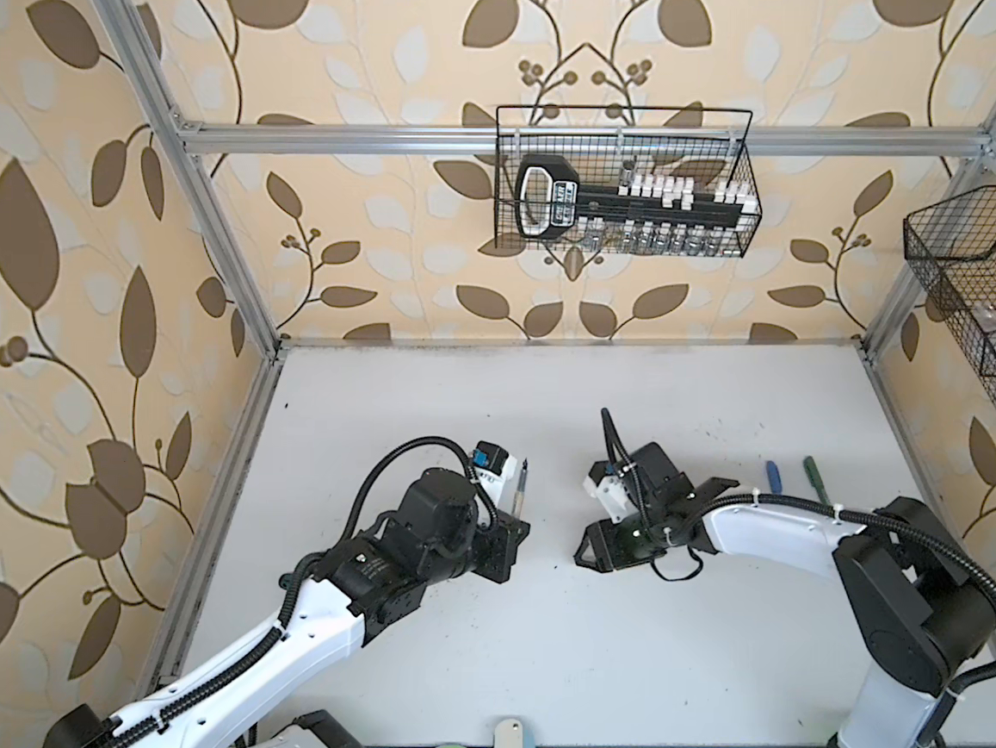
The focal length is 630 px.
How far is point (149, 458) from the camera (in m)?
0.900
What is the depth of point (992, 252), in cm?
90.0
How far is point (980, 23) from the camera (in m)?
0.820
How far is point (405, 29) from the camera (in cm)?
83.7
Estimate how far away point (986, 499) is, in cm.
96.4
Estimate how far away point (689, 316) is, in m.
1.209
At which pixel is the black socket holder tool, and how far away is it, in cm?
(550, 202), 85.3 cm
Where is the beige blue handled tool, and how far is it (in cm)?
(508, 734), 76.1 cm
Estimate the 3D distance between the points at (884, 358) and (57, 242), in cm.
134.1
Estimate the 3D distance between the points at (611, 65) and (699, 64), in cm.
11.9
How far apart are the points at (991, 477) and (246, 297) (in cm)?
127.4
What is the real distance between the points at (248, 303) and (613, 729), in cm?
94.6
